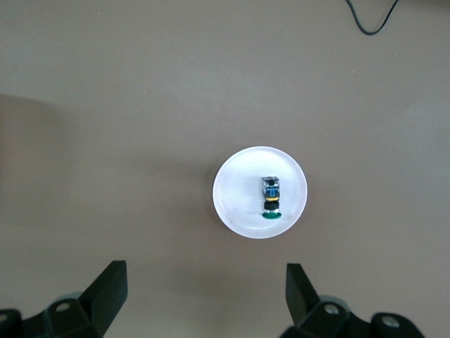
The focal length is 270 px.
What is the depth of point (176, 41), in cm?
51.0
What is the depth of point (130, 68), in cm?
51.6
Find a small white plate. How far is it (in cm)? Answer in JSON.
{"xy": [238, 197], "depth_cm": 55.2}
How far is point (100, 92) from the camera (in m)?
0.522
